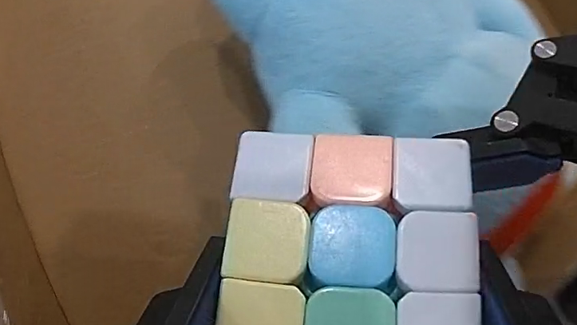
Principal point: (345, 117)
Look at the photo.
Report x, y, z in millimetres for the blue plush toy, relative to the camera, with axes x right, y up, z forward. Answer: (13, 34, 210)
